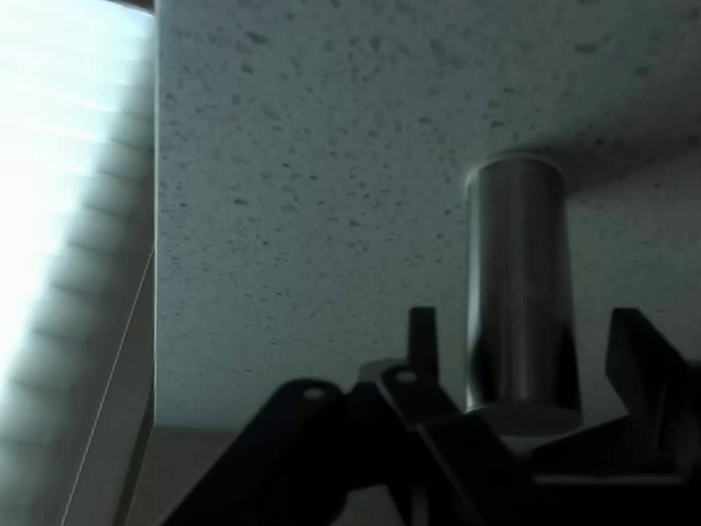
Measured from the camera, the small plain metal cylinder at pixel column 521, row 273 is 16 cm away.
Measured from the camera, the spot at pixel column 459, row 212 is 21 cm away.
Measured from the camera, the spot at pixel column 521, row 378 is 14 cm away.
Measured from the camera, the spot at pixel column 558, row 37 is 14 cm away.
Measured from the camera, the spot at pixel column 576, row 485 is 9 cm away.
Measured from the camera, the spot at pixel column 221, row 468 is 10 cm away.
